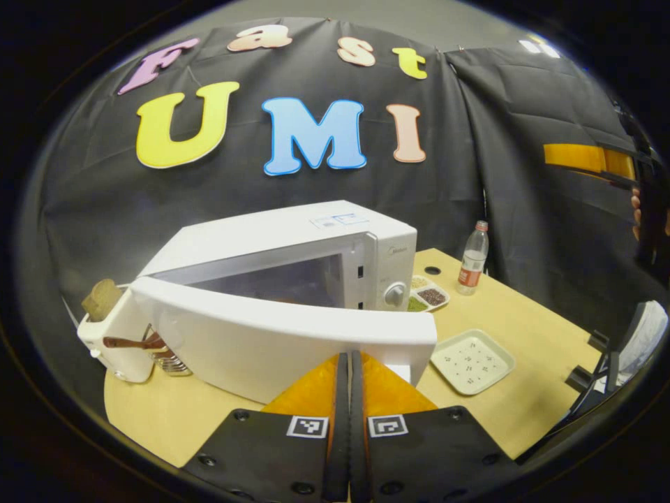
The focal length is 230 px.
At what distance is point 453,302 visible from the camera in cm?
51.7

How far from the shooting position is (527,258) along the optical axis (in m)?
0.693

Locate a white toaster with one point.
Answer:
[112, 330]

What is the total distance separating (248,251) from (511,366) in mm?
519

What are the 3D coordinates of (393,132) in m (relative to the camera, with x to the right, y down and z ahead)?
(0.215, -0.521, 0.721)

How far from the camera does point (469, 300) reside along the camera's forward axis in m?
0.518

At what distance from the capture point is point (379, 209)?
79.9cm

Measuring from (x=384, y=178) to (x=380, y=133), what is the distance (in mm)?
199

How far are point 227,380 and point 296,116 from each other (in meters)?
0.764

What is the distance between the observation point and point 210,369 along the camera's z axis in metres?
0.218

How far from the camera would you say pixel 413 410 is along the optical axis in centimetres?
6.8

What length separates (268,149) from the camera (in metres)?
0.593

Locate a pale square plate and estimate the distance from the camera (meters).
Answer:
(472,361), 0.332 meters

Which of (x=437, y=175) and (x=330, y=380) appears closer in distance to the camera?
(x=330, y=380)

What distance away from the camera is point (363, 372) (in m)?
0.107

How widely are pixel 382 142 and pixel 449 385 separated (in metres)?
0.845

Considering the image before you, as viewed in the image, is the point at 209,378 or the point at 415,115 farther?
the point at 415,115

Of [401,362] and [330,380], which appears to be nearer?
[330,380]

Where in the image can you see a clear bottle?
(473, 258)

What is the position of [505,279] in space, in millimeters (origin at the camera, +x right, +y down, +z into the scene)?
(758, 137, 775)

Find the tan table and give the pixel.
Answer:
[517, 413]
